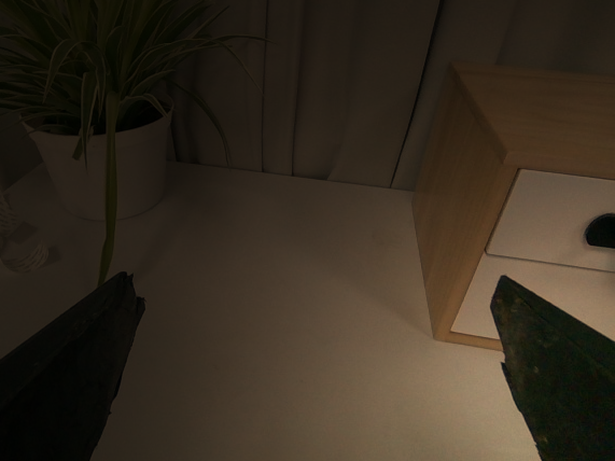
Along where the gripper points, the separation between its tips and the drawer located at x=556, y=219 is 200mm.
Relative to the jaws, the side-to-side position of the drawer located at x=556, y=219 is 210mm to the right.
